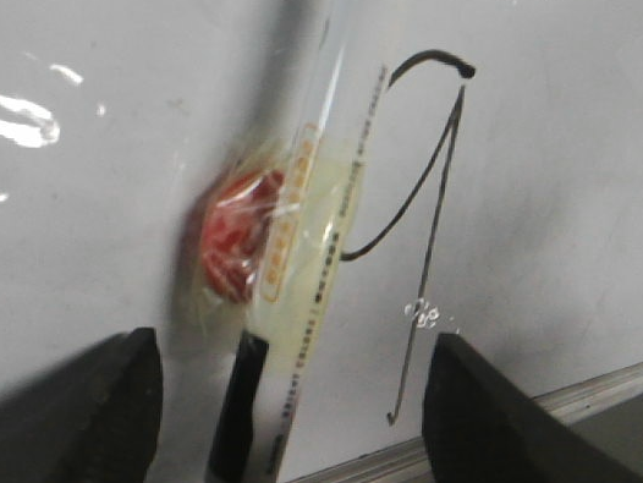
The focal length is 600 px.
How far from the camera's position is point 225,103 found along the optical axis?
12.4 cm

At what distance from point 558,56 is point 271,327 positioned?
0.153 m

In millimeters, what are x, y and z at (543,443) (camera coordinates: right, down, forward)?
(28, 26, 81)

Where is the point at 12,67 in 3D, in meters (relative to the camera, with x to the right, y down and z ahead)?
(-0.051, -0.028, 0.096)

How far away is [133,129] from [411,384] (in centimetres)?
13.5

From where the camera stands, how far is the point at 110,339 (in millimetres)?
124

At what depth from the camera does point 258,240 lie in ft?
0.414

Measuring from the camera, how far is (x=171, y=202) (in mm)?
123

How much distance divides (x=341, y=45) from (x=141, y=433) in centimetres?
7.6

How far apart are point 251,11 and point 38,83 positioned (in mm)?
45

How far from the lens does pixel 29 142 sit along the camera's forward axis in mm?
102

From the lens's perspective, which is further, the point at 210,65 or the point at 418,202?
the point at 418,202

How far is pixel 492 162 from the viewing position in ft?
0.665

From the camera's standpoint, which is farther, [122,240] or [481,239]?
[481,239]

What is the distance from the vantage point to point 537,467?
0.248 feet

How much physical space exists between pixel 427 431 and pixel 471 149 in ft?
0.339

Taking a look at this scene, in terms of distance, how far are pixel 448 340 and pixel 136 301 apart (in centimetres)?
6.3

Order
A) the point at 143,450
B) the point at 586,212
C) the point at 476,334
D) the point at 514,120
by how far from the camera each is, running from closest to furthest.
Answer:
the point at 143,450, the point at 514,120, the point at 476,334, the point at 586,212

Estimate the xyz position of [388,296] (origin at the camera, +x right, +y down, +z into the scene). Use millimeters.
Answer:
(20, 17, 185)

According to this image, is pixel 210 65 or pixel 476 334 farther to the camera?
pixel 476 334

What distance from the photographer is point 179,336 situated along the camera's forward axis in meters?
0.136

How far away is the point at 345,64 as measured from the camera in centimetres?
11.1

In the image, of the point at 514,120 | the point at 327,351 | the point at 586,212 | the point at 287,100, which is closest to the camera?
the point at 287,100
